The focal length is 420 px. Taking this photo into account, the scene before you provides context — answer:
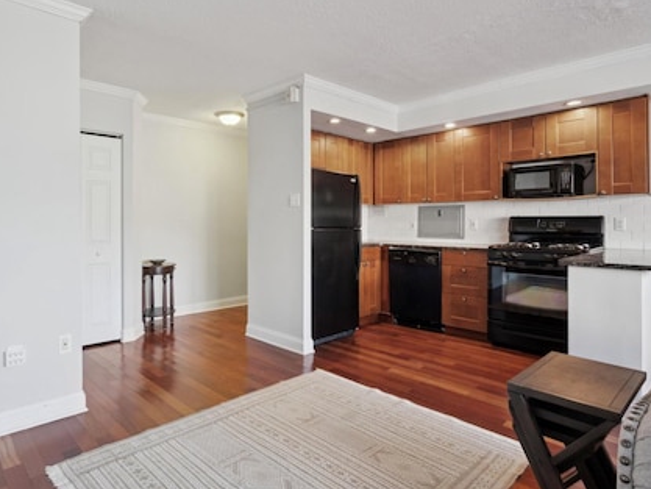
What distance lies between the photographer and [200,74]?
3628 millimetres

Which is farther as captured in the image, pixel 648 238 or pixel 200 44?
pixel 648 238

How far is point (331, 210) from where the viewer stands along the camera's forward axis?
4.31 m

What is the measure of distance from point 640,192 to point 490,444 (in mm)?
2860

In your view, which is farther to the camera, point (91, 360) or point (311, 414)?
point (91, 360)

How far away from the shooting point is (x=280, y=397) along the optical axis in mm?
2924

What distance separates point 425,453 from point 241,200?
4.52 meters

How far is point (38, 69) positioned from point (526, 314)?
4467mm

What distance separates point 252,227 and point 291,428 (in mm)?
2418

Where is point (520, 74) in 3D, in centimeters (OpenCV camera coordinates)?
(175, -158, 408)

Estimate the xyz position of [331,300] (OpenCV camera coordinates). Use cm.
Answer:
(3, 56, 430)

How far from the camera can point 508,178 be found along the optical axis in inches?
184

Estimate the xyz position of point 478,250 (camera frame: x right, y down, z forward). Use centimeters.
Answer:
(155, 5, 465)

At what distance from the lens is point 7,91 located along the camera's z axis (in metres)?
2.12

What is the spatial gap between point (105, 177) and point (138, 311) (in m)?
1.48

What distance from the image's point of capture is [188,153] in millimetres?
5376

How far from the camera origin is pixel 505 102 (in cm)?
429

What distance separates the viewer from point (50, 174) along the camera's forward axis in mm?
2308

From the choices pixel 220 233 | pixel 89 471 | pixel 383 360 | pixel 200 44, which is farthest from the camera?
pixel 220 233

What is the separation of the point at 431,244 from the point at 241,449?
12.1 feet

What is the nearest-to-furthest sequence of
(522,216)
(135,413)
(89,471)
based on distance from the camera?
(89,471) → (135,413) → (522,216)

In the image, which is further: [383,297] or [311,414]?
[383,297]

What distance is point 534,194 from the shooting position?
447 cm
